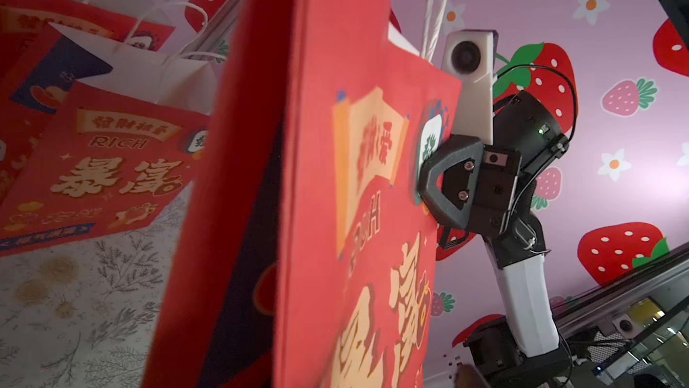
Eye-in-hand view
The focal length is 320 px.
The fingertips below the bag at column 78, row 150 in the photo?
Yes.
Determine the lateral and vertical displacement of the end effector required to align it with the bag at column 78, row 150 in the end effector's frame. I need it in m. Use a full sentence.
Move the gripper 0.319 meters to the left and 0.029 meters down.
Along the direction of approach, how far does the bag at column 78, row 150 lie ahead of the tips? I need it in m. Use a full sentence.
The fingertips would come level with the bag at column 78, row 150 after a forward move of 0.258 meters.
